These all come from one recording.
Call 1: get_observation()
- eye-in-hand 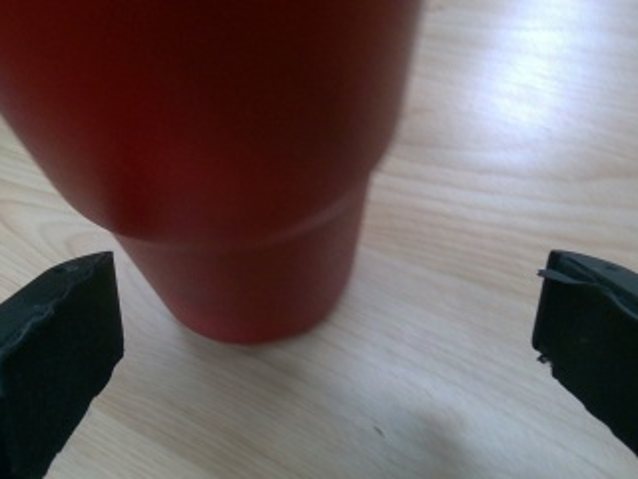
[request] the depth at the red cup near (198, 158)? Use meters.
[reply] 0.065 m
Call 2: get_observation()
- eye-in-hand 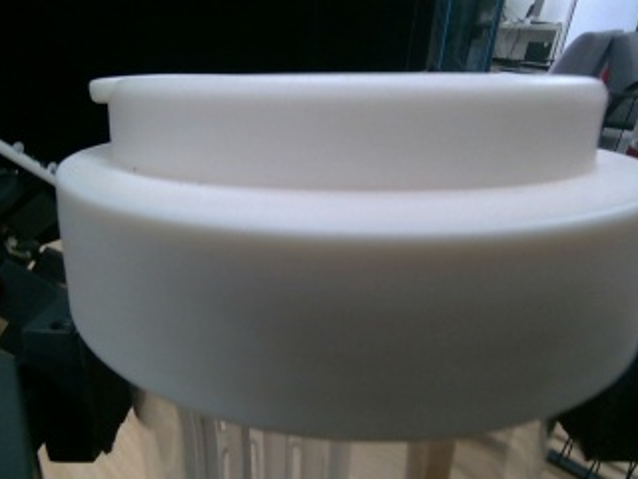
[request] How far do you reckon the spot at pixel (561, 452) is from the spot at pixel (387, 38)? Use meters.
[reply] 1.362 m
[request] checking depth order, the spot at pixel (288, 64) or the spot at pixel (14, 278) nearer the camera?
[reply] The spot at pixel (14, 278)
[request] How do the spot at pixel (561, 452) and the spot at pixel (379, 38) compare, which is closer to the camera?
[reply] The spot at pixel (561, 452)
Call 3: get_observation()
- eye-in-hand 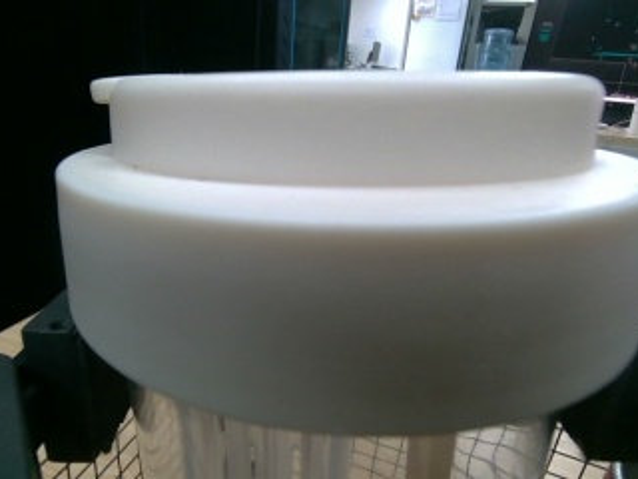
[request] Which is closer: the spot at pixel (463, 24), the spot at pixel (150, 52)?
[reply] The spot at pixel (150, 52)
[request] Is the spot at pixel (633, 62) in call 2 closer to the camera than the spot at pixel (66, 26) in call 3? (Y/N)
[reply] N
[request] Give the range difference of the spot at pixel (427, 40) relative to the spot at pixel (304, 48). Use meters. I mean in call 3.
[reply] 2.507 m
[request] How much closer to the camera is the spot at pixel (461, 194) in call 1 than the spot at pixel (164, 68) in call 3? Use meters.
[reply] 1.063 m
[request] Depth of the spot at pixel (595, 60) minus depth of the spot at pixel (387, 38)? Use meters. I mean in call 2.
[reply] 1.640 m
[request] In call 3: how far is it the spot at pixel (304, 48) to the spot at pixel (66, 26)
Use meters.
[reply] 0.742 m
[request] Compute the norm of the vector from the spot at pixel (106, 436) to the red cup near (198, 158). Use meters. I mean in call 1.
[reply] 0.104 m
